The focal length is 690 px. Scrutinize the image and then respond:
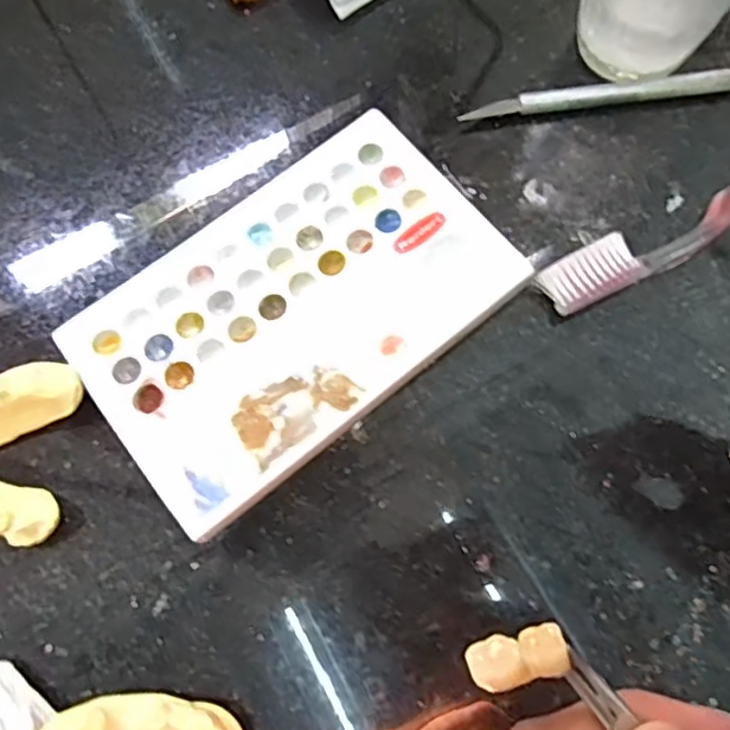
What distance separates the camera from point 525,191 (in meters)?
0.28

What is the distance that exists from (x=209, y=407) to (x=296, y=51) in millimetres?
165

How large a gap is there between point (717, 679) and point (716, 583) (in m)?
0.03

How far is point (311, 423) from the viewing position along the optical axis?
0.778 feet

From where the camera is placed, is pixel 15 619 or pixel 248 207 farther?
pixel 248 207

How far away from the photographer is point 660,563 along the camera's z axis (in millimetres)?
230

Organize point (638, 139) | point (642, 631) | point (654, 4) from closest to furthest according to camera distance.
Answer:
1. point (642, 631)
2. point (654, 4)
3. point (638, 139)

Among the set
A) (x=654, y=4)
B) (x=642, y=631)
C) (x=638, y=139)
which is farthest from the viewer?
(x=638, y=139)

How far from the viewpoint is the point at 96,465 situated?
24.7 cm

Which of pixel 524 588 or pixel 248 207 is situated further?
pixel 248 207

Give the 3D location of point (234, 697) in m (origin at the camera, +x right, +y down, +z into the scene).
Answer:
(-0.042, 0.107, 0.220)

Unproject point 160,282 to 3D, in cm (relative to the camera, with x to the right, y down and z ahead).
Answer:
(-7.6, -3.1, 25.6)

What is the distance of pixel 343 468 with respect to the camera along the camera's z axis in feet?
0.80

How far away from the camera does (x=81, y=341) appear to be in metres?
0.25

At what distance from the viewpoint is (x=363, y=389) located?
240 mm

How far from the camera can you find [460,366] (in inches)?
9.97

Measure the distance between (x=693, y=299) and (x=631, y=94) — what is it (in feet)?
0.30

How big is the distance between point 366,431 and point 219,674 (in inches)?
3.67

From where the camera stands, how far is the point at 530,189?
0.28 m

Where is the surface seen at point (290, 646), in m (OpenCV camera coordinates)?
(-0.024, 0.092, 0.225)

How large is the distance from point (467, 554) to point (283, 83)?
0.21 metres

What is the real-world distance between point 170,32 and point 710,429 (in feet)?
0.90
